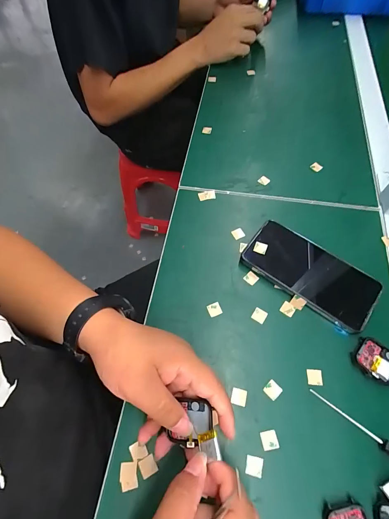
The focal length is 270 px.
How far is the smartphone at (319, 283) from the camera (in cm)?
34.5
